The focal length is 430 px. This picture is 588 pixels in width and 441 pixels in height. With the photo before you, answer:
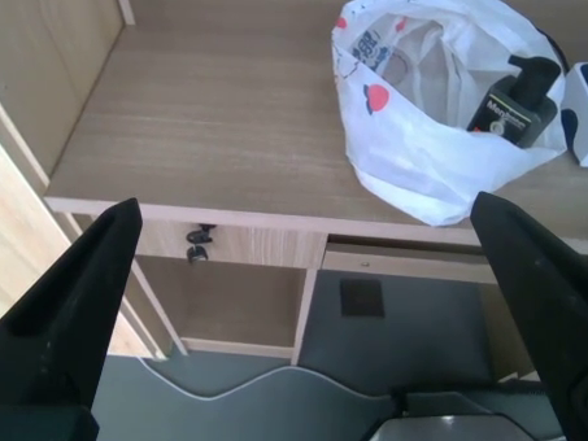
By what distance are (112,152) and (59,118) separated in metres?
0.070

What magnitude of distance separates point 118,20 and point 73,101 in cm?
18.3

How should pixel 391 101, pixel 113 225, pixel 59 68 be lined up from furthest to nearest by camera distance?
pixel 59 68
pixel 391 101
pixel 113 225

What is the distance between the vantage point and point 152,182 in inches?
18.31

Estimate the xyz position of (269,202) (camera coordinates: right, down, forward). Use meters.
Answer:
(-0.026, -0.018, 0.460)

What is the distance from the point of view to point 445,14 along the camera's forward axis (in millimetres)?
573

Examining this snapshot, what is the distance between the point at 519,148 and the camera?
457 millimetres

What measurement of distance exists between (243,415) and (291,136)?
2.412 feet

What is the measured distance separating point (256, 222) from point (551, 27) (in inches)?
22.74

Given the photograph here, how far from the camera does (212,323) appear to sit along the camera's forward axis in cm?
98.6

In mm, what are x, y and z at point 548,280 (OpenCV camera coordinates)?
(56, 13, 97)

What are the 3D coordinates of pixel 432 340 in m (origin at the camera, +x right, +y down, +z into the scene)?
(0.359, 0.313, 1.123)

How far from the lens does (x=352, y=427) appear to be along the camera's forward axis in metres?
0.988

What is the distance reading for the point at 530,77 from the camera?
414mm

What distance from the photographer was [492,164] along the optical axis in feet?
1.399

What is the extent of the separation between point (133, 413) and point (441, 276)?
0.788m

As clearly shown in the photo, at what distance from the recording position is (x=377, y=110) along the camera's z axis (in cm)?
42.8

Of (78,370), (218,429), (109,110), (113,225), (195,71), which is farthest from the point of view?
(218,429)

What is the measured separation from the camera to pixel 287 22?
2.161 feet

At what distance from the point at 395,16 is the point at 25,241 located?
1.857ft

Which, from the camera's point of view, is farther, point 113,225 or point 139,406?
point 139,406

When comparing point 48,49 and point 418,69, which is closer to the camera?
point 48,49

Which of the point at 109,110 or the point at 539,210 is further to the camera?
the point at 109,110
